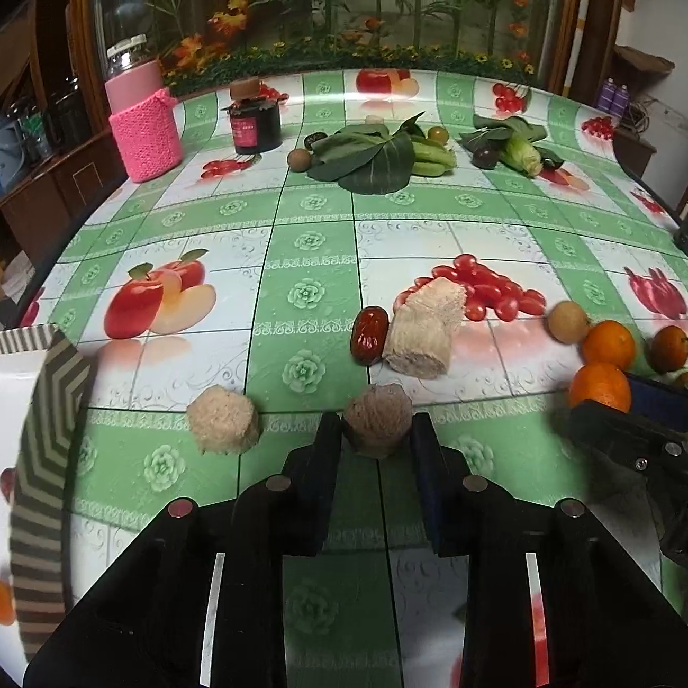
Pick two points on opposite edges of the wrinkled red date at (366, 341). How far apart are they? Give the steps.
Real span: about 2.8 cm
Opposite edges: (361, 364), (375, 306)
Span in the image = sqrt((375 - 361)^2 + (364 - 306)^2) = 60 px
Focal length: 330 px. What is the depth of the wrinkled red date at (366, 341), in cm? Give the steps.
Depth = focal length * real span / span in the image = 330 * 2.8 / 60 = 15.4 cm
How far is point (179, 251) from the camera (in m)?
0.201
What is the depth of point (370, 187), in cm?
24.6
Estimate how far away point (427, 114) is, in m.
0.382
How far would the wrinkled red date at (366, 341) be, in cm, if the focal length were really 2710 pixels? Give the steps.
Depth = focal length * real span / span in the image = 2710 * 2.8 / 60 = 126.5 cm
